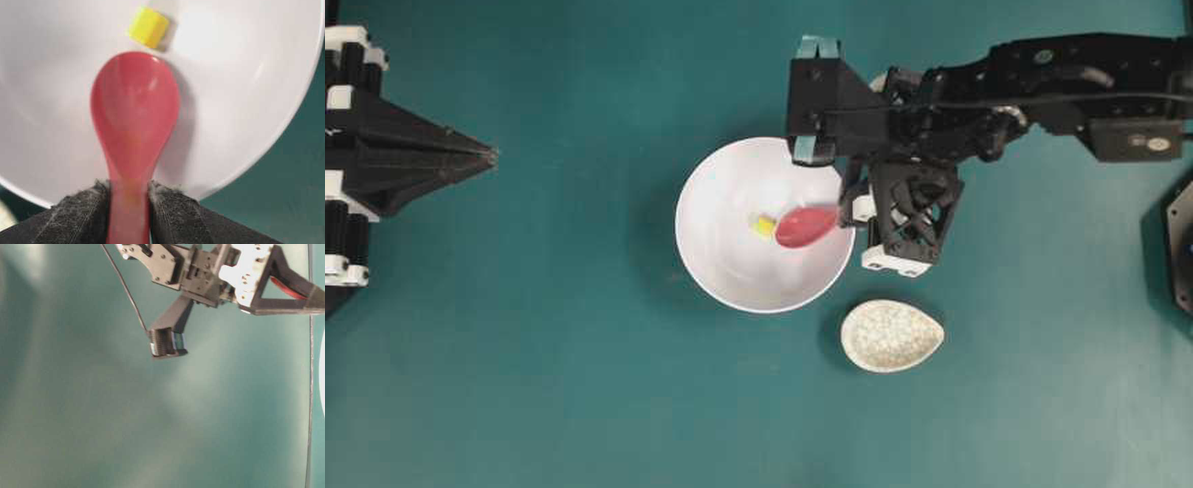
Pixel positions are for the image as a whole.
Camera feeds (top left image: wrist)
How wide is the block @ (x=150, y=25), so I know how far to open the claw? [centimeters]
1.6 cm
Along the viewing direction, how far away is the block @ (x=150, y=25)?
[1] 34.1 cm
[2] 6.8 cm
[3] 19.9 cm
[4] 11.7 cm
3
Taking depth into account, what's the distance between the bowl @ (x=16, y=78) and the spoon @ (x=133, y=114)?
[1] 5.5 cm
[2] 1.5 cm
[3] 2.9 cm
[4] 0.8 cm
1
